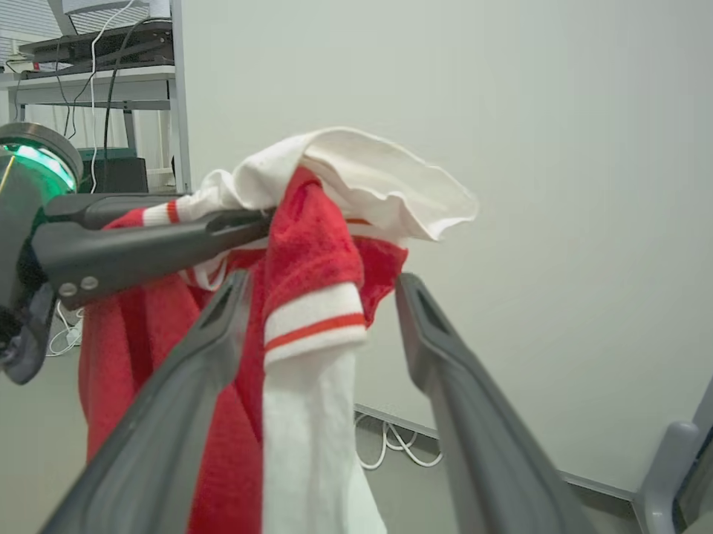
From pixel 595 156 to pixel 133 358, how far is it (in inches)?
23.47

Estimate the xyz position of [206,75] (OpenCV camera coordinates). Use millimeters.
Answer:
(-298, -380, 687)

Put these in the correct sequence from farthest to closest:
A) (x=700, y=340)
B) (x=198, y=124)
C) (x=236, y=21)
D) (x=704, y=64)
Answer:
(x=198, y=124) > (x=236, y=21) > (x=700, y=340) > (x=704, y=64)

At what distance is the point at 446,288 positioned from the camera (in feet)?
2.11

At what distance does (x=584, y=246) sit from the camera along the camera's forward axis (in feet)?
1.81

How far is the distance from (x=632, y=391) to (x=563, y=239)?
26.9cm

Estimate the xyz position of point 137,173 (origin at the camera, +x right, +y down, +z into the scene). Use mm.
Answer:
(-1213, -515, 1893)

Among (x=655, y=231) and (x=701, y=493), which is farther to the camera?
(x=701, y=493)

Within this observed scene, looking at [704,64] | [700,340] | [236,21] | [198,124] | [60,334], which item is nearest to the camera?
[704,64]

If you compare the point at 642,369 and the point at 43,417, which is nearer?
the point at 642,369

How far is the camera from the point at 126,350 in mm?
116

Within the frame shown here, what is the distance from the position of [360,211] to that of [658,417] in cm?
71.2

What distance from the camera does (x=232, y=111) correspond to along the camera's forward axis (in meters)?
0.69

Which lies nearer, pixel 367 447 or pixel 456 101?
pixel 456 101

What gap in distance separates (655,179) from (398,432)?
657mm

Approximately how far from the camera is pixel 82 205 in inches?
4.76

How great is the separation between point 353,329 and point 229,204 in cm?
6.2

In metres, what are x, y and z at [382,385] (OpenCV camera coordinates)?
(0.050, 0.242, 0.749)

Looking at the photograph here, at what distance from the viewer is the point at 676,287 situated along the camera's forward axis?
52.8 centimetres

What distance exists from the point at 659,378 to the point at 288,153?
69.6 cm

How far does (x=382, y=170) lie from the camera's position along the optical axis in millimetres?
114

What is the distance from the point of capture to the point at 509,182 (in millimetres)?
563

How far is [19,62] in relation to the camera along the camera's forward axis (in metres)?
1.02
